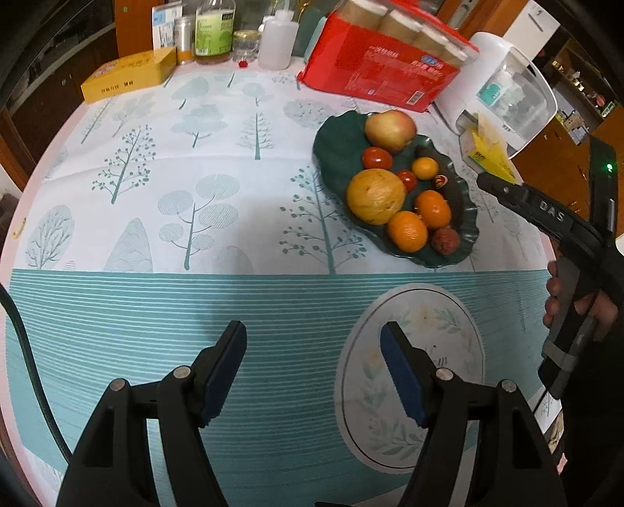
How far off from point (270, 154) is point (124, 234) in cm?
18.0

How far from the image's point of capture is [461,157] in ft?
1.251

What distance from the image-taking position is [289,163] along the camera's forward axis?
25.3 cm

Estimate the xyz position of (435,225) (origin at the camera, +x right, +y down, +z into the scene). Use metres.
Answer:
(0.138, -0.043, 0.238)

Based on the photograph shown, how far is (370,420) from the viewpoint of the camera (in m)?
0.176

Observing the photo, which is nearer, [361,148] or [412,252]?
[412,252]

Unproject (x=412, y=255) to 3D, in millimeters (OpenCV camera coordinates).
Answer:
(98, -9, 218)

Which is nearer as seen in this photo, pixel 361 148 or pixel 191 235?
pixel 191 235

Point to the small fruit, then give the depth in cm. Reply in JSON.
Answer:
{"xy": [424, 167], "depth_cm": 27.3}

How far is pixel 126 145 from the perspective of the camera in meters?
0.210

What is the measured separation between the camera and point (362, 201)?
0.672ft

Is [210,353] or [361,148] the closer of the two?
[210,353]

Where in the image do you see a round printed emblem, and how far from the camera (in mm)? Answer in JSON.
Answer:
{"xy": [370, 390], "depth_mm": 186}

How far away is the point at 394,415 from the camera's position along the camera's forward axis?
0.181 metres

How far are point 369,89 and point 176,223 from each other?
15.09 inches

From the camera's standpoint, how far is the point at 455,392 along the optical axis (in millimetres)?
61

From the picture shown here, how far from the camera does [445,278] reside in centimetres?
25.2

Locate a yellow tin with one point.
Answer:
(128,74)

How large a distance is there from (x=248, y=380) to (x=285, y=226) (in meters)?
0.141

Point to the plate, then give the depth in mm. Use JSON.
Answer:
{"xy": [335, 144], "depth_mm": 264}

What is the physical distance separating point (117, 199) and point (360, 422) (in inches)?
12.69
